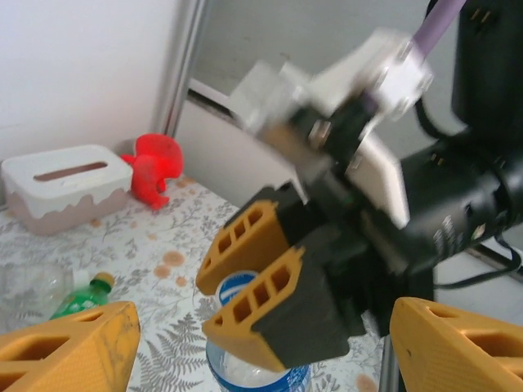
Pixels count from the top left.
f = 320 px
[INFO] gripper tip distance to the bottle located at 246,378 (centimetres): 10
